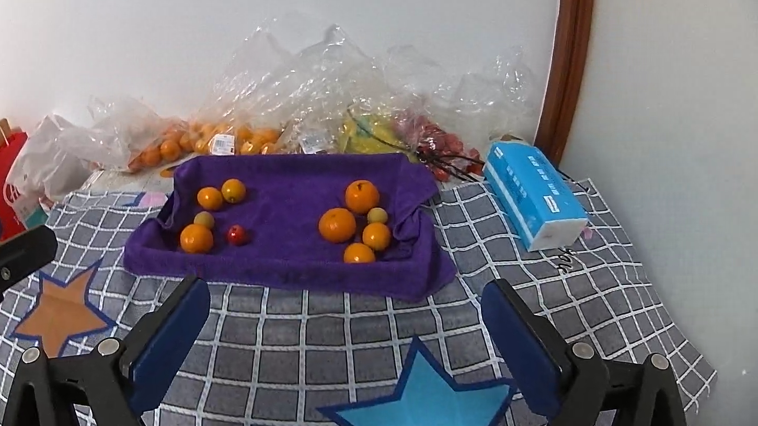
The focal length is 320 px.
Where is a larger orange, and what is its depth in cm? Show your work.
Pixel: (338, 227)
Edge pixels: (318, 225), (356, 225)
Size in the image = 356 - 318 = 38 px
Actual size ~ 4.3 cm
Distance from the camera = focal length * actual size / size in the image = 320 * 4.3 / 38 = 36.2 cm
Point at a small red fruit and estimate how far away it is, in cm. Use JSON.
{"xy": [236, 236], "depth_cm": 36.1}
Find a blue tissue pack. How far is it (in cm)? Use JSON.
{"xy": [544, 212], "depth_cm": 31.9}
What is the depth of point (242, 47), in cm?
45.0
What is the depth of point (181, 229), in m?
0.379
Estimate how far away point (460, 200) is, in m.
0.424
